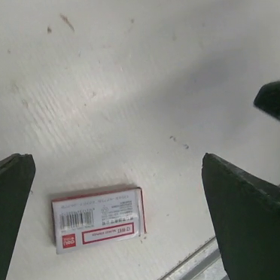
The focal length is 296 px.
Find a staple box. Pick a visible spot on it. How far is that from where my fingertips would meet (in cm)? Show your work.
Where the fingertips would meet: at (114, 159), depth ~ 14.9 cm
Staple box: at (97, 218), depth ~ 22.8 cm
Ahead = object depth - fingertip depth = 22.8 - 14.9 = 7.9 cm
Right of the fingertips ~ -1.3 cm
Down from the fingertips ~ 5.5 cm
Straight-line distance = sqrt(ahead**2 + right**2 + down**2) = sqrt(7.9**2 + (-1.3)**2 + 5.5**2) = 9.7 cm
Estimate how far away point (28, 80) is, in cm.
22.5
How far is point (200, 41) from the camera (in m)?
0.278
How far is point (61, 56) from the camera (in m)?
0.234
